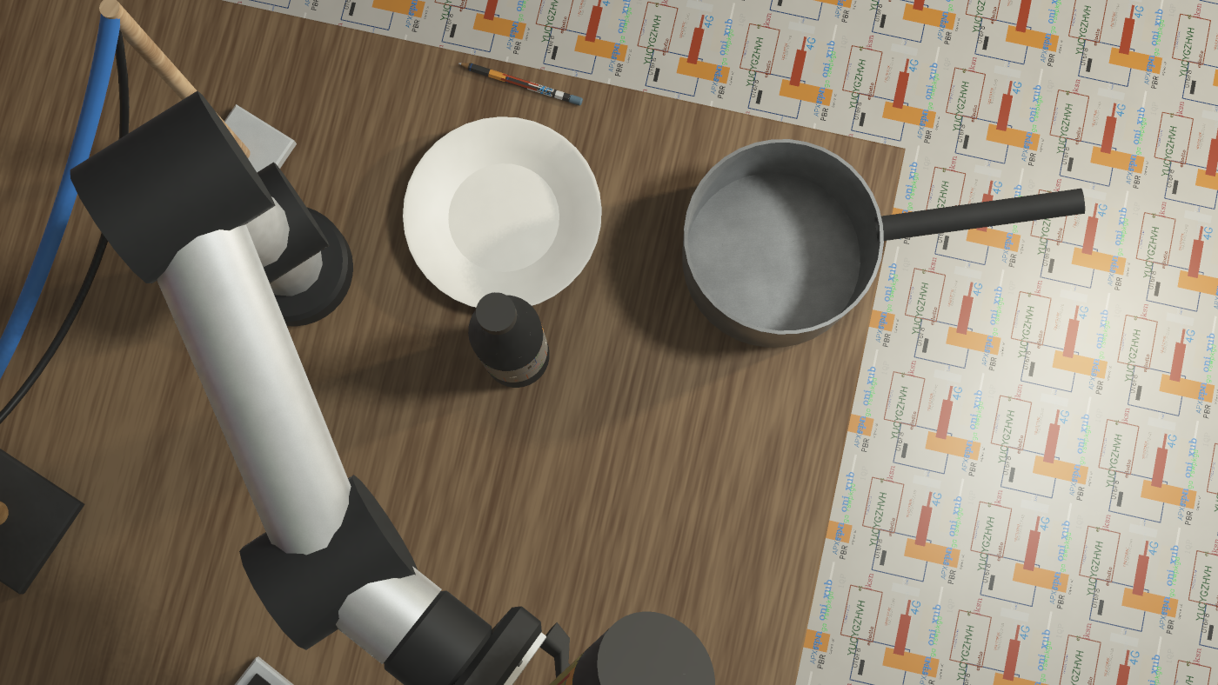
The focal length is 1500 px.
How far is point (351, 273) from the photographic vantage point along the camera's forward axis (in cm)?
136.2

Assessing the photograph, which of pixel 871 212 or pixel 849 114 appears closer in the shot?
pixel 871 212

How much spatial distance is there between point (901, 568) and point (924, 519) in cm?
8.0

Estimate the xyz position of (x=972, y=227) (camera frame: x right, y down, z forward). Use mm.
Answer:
(307, -98, 1270)

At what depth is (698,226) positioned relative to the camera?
4.498 feet

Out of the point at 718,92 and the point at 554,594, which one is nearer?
the point at 554,594

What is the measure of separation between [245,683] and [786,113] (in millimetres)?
1336

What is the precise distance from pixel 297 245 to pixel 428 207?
7.65 inches

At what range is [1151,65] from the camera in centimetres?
231.8

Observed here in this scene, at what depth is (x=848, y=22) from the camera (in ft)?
7.652

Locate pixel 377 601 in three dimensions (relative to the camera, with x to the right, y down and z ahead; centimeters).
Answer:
(-15.0, 16.8, 97.2)

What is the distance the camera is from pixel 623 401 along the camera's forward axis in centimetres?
135.2

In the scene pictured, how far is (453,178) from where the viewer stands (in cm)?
137.6

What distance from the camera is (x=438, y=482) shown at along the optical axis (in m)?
1.342

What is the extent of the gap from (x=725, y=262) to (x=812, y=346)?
110mm

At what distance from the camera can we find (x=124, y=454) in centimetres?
134.8

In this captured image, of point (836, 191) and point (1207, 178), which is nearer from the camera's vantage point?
point (836, 191)
